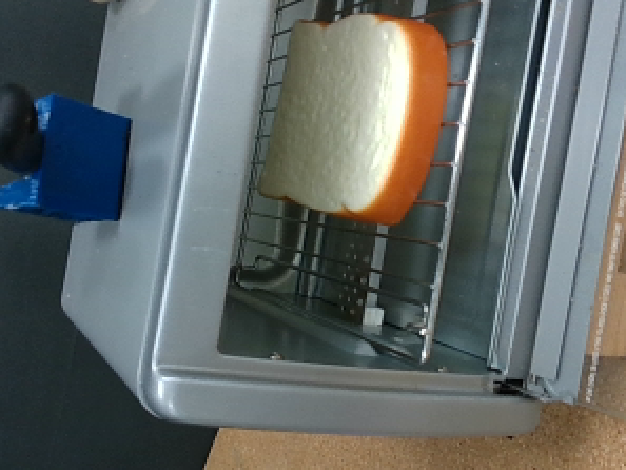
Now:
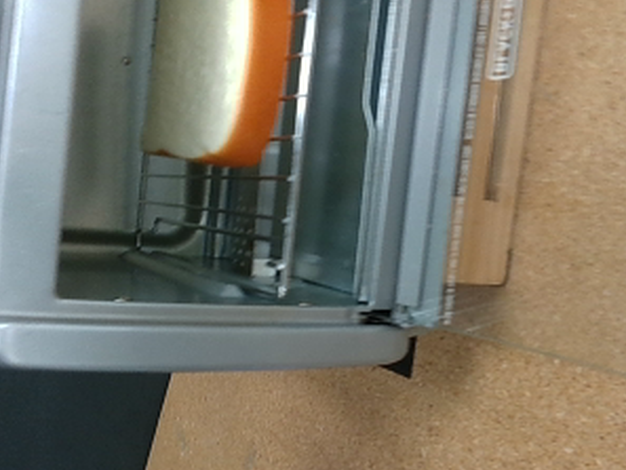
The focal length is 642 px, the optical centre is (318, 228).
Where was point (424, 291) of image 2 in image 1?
[563, 365]
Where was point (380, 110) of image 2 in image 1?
[522, 179]
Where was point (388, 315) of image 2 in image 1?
[521, 384]
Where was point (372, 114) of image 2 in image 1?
[513, 182]
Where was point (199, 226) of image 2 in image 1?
[292, 266]
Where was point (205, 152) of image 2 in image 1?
[343, 208]
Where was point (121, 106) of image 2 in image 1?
hidden
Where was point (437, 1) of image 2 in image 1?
[589, 73]
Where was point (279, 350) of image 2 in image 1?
[420, 418]
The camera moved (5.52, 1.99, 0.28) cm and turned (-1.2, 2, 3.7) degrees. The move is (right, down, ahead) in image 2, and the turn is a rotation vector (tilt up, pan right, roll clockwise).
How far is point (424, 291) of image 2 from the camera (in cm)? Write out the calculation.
In image 1: (563, 365)
Lens distortion: small
With the camera's turn undone = (563, 365) rotated by (1.2, -2, -3.7) degrees = (544, 334)
Disparity in x = 544 - 424 = 120 px
Pixels from centre = 544 - 318 = 226 px
Depth = (focal length · move right - pixels from centre · move ahead) / disparity = (642 · 5.52 - 226 · 0.28) / 120 = (3543.84 - 63.28) / 120 = 3480.56 / 120 = 29.0 cm
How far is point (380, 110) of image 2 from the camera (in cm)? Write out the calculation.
In image 1: (522, 179)
Lens distortion: small
With the camera's turn undone = (522, 179) rotated by (1.2, -2, -3.7) degrees = (494, 154)
Disparity in x = 494 - 380 = 114 px
Pixels from centre = 494 - 318 = 176 px
Depth = (focal length · move right - pixels from centre · move ahead) / disparity = (642 · 5.52 - 176 · 0.28) / 114 = (3543.84 - 49.28) / 114 = 3494.56 / 114 = 30.7 cm
